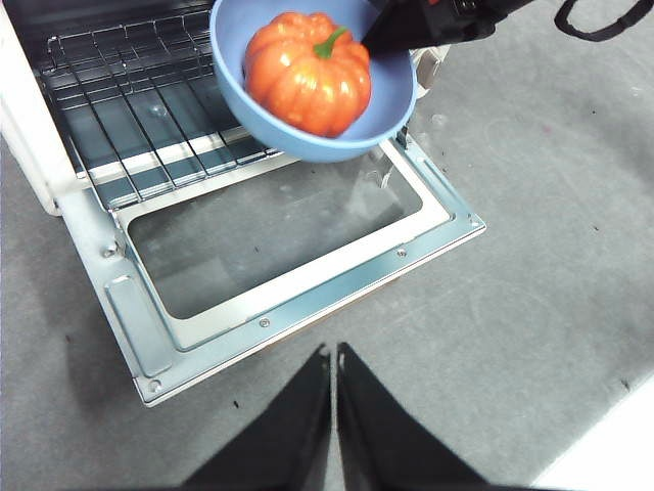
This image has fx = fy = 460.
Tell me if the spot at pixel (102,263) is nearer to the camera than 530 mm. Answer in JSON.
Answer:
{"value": true}
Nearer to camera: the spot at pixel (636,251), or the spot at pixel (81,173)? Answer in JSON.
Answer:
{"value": "spot at pixel (81,173)"}
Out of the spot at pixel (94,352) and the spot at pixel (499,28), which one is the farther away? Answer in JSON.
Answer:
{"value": "spot at pixel (499,28)"}
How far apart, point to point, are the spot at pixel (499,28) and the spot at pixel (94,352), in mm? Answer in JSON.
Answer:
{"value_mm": 619}
